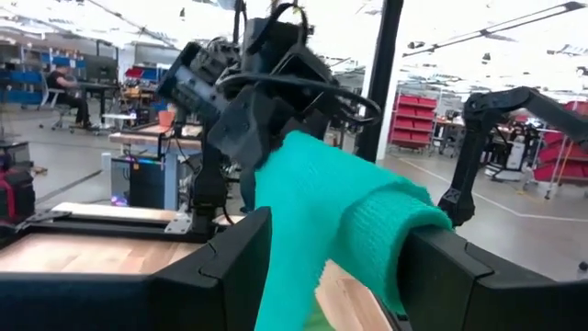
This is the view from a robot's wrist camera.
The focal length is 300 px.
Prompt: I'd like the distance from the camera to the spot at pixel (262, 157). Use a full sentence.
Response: The distance between the lens and the spot at pixel (262, 157) is 7.7 inches.

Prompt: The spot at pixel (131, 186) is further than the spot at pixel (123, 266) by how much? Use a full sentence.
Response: Relative to the camera, the spot at pixel (131, 186) is deeper than the spot at pixel (123, 266) by 68.8 inches.

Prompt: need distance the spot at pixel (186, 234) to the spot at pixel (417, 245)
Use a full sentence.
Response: The distance separating the spot at pixel (186, 234) and the spot at pixel (417, 245) is roughly 26.7 inches.

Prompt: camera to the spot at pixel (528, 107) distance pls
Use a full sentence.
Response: Along the camera's viewing axis, the spot at pixel (528, 107) is 25.6 inches out.

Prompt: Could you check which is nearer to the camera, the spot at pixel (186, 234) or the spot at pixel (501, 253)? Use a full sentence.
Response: For the spot at pixel (186, 234) versus the spot at pixel (501, 253), closer to the camera is the spot at pixel (186, 234).

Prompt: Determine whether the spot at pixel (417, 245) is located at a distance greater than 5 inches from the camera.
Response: No.

